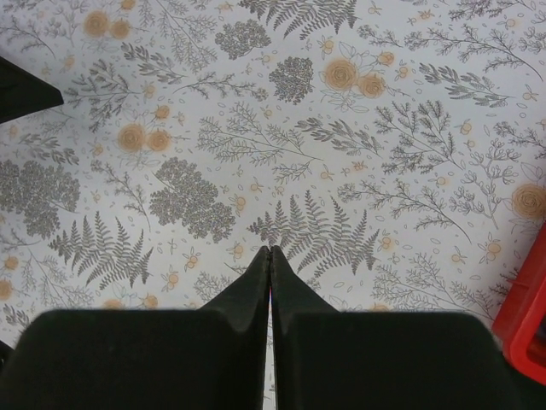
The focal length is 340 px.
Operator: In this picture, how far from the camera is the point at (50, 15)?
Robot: 49.1 centimetres, roughly.
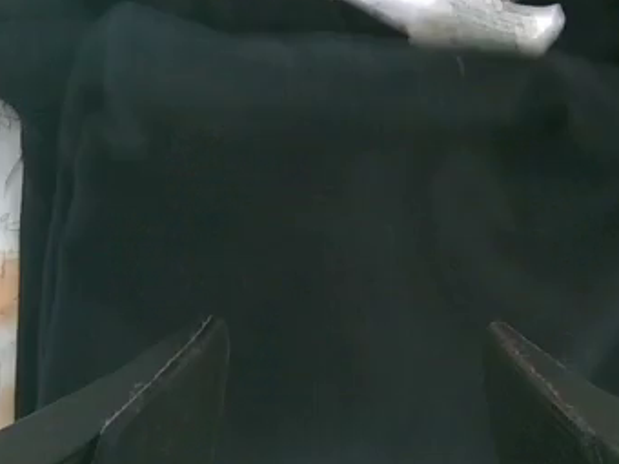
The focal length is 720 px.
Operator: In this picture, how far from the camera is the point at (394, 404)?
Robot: 21.5 centimetres, roughly.
